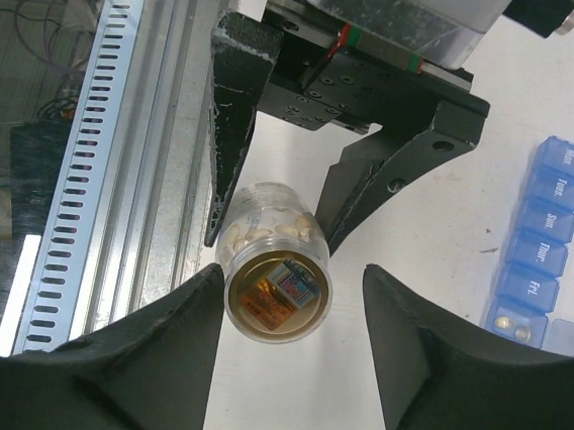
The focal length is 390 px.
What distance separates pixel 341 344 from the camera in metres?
0.29

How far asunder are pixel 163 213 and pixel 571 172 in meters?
0.33

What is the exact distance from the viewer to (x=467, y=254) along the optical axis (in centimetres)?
31.2

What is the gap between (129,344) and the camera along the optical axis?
0.07 m

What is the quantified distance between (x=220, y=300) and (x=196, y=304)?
0.03 metres

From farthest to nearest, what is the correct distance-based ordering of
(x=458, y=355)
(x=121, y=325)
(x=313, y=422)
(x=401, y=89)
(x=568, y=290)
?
(x=568, y=290)
(x=313, y=422)
(x=401, y=89)
(x=121, y=325)
(x=458, y=355)

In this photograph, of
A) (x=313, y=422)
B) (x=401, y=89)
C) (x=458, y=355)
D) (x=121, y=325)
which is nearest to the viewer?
(x=458, y=355)

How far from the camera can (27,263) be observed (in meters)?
0.31

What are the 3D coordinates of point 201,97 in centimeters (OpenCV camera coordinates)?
(-7.6, -10.4, 35.4)

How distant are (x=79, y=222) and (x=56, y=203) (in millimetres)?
27

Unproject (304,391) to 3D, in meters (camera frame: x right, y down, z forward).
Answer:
(0.013, 0.130, 0.284)

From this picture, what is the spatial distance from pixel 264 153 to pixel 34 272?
0.20m

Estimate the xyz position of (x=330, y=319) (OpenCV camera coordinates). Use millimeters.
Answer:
(34, 80, 298)

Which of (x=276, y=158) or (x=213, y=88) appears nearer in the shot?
(x=213, y=88)

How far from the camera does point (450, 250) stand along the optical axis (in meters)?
0.31

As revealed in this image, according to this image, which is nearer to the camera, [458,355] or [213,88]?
[458,355]

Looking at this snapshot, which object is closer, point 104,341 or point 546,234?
point 104,341

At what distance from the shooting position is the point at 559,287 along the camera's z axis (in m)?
0.28

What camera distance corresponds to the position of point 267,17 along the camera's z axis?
132 mm

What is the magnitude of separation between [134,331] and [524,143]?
1.188 ft

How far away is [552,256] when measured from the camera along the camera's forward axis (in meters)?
0.29

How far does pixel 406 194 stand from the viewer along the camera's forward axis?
1.069ft
